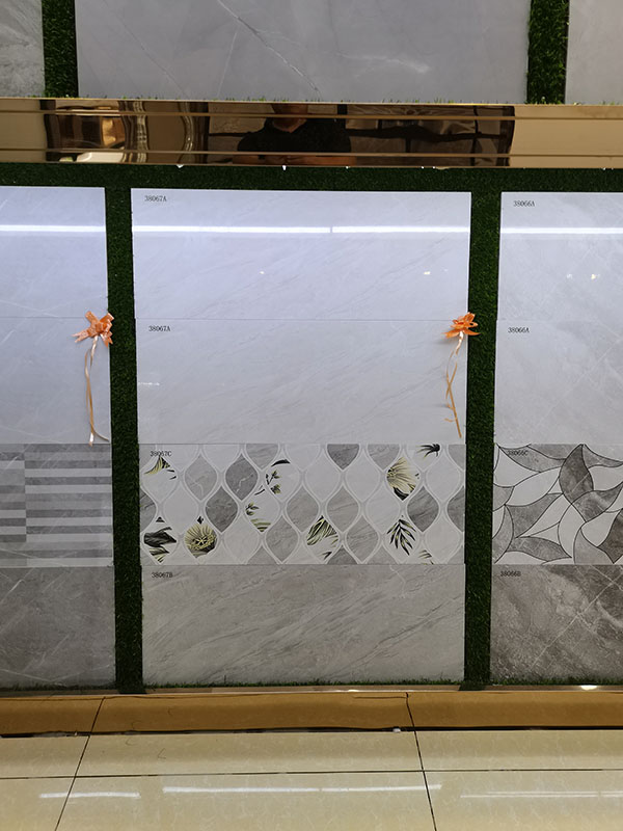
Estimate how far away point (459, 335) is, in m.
1.46
